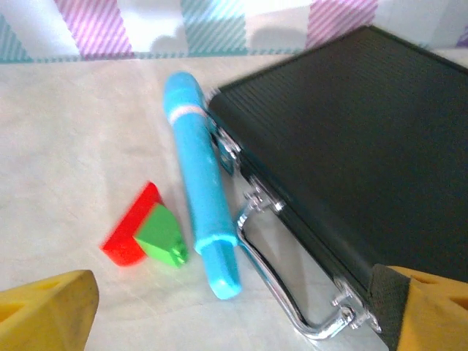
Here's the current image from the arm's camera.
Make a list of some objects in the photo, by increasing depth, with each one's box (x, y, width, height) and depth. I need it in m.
1. black briefcase: [207, 26, 261, 324], 0.199 m
2. blue marker: [164, 72, 77, 227], 0.202 m
3. red block: [100, 182, 62, 84], 0.203 m
4. green block: [135, 204, 53, 64], 0.204 m

